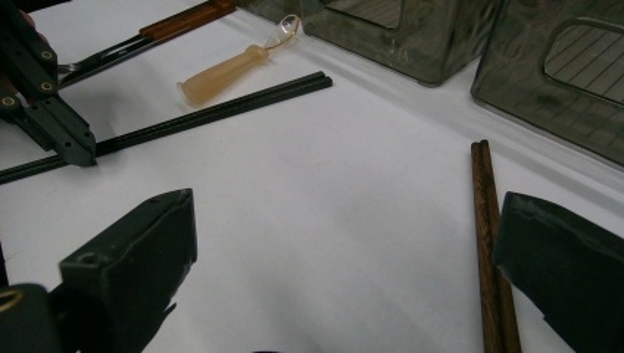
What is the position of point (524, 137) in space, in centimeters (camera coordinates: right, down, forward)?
(12.4, -2.3, 18.5)

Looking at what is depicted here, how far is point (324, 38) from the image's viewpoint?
28.2 centimetres

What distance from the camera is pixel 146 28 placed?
326mm

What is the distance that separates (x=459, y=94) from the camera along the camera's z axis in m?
0.218

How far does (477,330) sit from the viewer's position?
0.122 meters

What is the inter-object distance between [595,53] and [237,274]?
28.7 centimetres

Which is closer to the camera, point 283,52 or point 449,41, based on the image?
point 449,41

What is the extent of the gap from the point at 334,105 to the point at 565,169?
139 mm

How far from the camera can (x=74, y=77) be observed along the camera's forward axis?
0.291 meters

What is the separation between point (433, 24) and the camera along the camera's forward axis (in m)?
0.199

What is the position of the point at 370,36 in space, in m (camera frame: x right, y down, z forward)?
(0.044, -0.106, 0.240)

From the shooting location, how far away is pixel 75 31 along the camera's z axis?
367 mm

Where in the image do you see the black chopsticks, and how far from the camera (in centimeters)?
(221,111), 23.3 centimeters

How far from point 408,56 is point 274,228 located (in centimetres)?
15.4

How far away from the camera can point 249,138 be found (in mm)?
212

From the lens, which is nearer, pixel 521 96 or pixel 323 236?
pixel 323 236

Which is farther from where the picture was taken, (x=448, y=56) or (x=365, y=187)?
(x=448, y=56)

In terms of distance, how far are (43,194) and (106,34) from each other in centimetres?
23.4
